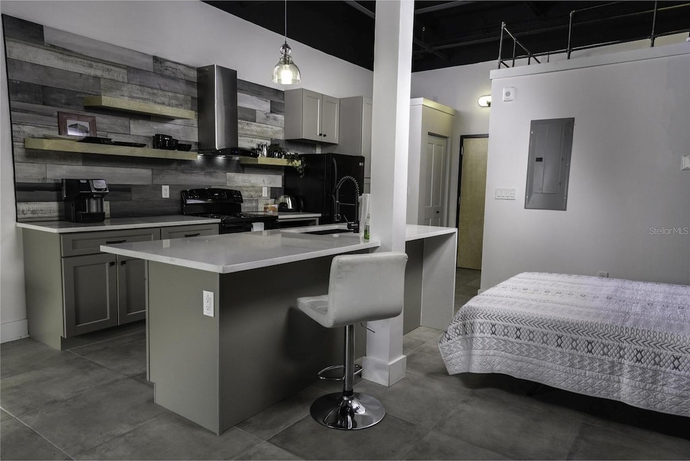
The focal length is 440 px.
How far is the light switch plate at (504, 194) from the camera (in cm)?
502.0
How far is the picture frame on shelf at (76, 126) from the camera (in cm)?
373.4
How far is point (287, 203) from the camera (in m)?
5.77
